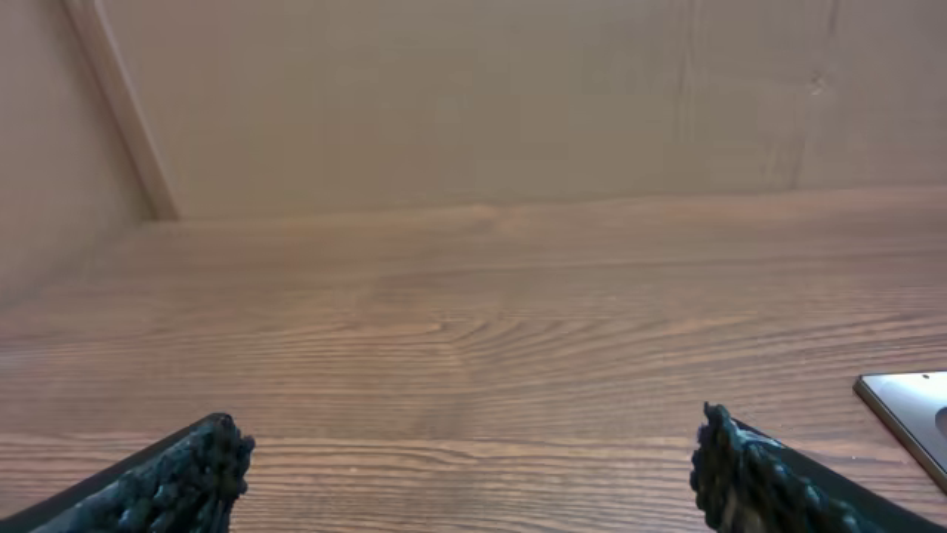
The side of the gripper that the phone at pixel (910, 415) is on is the right.
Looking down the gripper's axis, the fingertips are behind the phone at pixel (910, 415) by 5.6 inches.
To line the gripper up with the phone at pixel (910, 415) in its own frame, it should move 10.1 inches right and 5.0 inches down.
